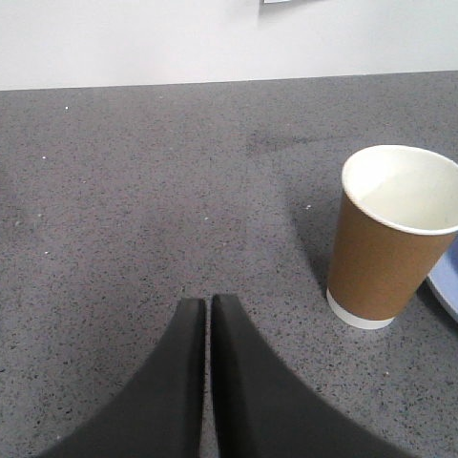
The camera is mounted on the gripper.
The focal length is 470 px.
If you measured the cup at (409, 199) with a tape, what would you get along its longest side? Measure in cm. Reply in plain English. It measures roughly 13.4 centimeters.
